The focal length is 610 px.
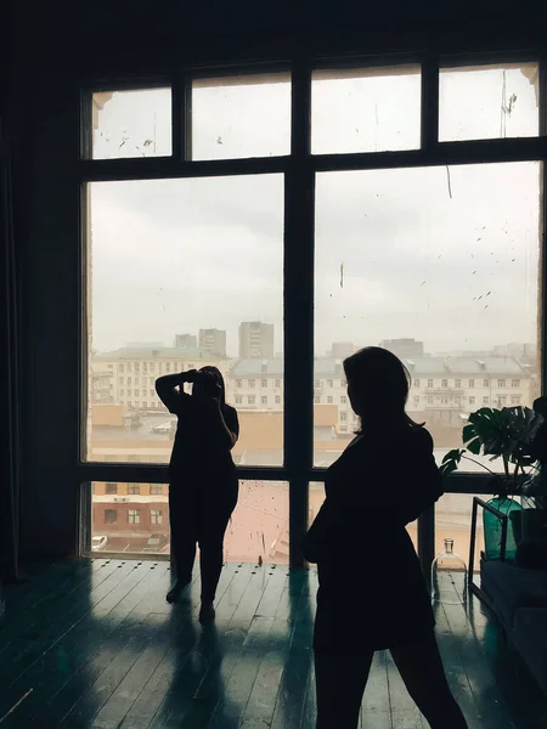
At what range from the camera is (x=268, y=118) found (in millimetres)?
4395

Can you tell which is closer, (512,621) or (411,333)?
(512,621)

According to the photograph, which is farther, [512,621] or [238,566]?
[238,566]

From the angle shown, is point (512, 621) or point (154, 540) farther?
point (154, 540)

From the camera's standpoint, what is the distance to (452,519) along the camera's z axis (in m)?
4.22

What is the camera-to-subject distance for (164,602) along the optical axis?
11.9 ft

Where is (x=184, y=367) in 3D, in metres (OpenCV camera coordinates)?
(-0.66, 0.02, 4.47)

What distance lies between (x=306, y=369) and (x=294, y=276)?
68 centimetres

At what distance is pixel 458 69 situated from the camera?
166 inches

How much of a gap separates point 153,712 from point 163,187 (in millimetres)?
3423

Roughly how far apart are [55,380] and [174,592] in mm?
1869

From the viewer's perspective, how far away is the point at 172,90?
4434mm

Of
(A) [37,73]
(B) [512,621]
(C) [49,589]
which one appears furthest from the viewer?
(A) [37,73]

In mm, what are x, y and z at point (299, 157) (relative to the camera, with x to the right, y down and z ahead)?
(186, -1471, 4305)

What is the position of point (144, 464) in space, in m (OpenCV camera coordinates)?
(-0.96, 0.75, 4.51)

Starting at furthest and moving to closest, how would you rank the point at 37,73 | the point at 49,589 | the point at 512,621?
1. the point at 37,73
2. the point at 49,589
3. the point at 512,621

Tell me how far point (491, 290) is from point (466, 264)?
0.25m

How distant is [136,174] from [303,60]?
4.73 ft

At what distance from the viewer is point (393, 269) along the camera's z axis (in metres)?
4.28

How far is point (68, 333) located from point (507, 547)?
3.37m

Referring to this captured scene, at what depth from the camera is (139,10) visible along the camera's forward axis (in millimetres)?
4410

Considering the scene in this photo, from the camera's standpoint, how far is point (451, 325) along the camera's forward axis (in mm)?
4227

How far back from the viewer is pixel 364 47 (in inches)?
165
